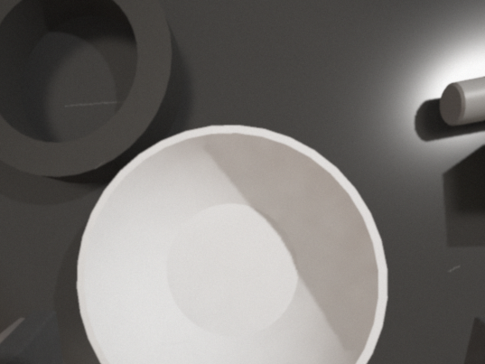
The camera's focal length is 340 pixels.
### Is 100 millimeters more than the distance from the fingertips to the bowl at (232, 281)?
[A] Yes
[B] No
A

